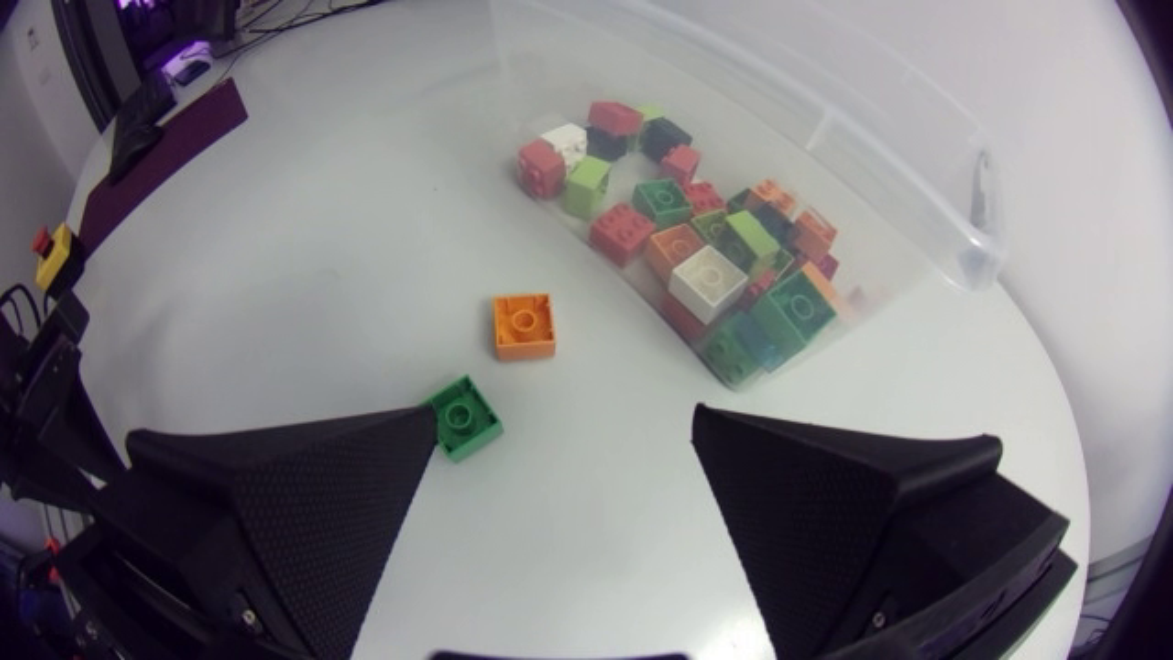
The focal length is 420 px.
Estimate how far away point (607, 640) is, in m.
0.159
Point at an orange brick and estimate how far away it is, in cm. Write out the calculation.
Pixel: (523, 325)
Edge pixels: (520, 293), (526, 357)
Size in pixels = sqrt((526 - 520)^2 + (357 - 293)^2) = 64 px
True size ≈ 3.7 cm
Distance = focal length * true size / size in pixels = 420 * 3.7 / 64 = 24.3 cm
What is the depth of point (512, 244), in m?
0.281
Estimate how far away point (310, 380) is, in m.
0.218
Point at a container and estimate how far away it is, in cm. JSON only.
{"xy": [864, 112], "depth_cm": 19.7}
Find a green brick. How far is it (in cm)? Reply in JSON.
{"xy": [464, 420], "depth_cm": 20.5}
